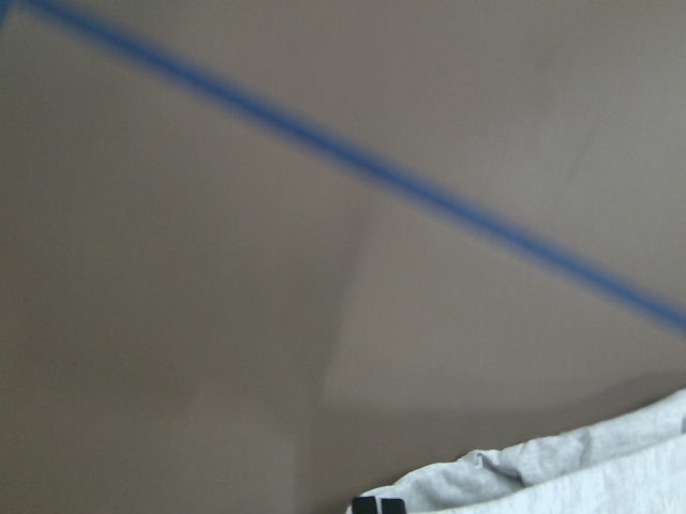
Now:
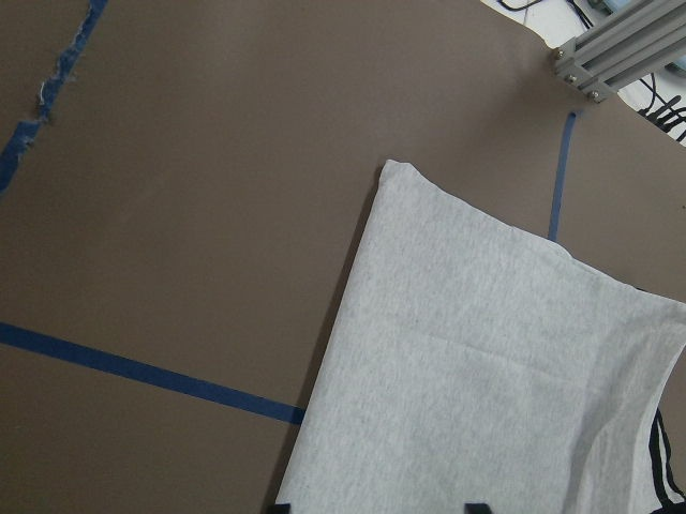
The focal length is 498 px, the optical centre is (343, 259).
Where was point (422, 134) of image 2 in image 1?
out of view
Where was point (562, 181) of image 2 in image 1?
out of view
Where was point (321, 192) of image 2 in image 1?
out of view
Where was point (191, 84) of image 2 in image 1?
out of view
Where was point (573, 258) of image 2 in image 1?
out of view
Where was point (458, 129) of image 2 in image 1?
out of view
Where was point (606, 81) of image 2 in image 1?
out of view
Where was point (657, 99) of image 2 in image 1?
out of view
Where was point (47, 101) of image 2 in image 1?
out of view
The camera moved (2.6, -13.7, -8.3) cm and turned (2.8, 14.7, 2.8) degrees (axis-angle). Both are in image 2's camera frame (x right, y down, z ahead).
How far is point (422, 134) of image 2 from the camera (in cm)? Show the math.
Same point in image 1: out of view, so can't triangulate
Depth: about 40.8 cm
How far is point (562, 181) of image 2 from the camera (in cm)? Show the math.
Same point in image 1: out of view, so can't triangulate
Depth: about 47.0 cm
